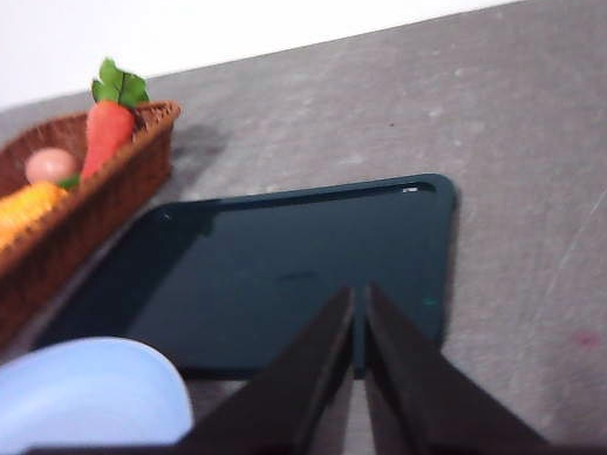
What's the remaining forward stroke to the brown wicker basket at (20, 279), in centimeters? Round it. 20 cm
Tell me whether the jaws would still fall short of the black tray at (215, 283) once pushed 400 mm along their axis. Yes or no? No
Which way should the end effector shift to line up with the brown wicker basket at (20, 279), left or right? Left
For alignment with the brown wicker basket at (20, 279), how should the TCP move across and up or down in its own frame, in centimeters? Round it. Left by 23 cm; down by 12 cm
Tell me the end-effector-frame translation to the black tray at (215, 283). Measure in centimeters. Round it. Left by 9 cm; down by 12 cm; forward by 19 cm
